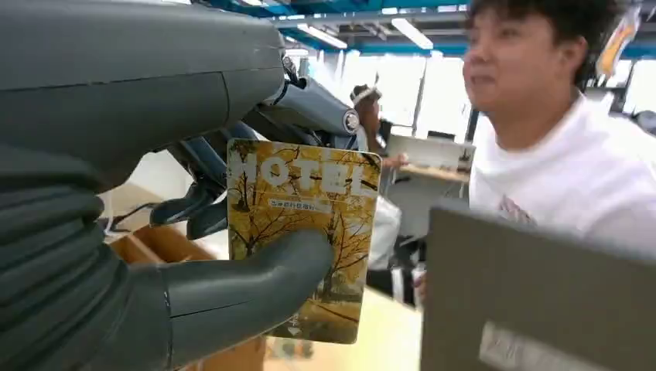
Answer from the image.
Of the spot at column 298, row 345 and the spot at column 601, row 74, is the latter farther from the camera? Answer: Yes.
Along the viewing direction, how far away is the spot at column 602, row 68? I need it in meters. Answer: 1.33 m.
Estimate, in the real 3D scene, the distance from the spot at column 298, row 345 to the spot at column 602, row 68. I need it in meters. Answer: 1.62 m.
